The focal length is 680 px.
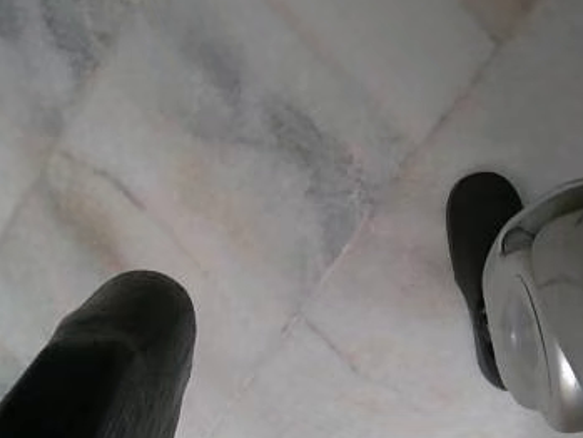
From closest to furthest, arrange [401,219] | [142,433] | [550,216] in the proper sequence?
1. [142,433]
2. [550,216]
3. [401,219]

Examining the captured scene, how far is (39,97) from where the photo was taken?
65.7cm

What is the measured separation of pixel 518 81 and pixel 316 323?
27.8 cm

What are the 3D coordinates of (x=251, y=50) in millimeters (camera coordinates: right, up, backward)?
(-33, 147, -615)

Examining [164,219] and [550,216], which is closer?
[550,216]

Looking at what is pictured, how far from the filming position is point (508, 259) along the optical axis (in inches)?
12.14

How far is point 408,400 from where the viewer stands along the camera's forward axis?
1.995 feet

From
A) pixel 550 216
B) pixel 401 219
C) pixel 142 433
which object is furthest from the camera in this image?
pixel 401 219

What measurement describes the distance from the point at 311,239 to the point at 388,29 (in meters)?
0.20

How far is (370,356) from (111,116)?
32.1cm

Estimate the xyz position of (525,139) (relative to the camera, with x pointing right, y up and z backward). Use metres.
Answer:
(0.202, 0.069, -0.573)

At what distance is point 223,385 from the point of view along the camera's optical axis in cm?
64.1

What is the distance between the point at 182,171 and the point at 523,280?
425mm

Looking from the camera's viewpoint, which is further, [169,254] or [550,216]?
[169,254]

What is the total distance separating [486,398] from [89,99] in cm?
45.3

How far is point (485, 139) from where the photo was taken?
580 mm

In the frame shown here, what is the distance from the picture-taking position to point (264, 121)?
0.62 metres

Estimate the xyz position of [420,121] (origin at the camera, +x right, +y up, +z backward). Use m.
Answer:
(0.113, 0.085, -0.590)

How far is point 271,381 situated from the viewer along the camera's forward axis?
63.1 centimetres

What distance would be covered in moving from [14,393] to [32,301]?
0.64 meters

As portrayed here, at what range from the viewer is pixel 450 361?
1.963 feet

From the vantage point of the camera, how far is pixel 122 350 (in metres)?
0.08
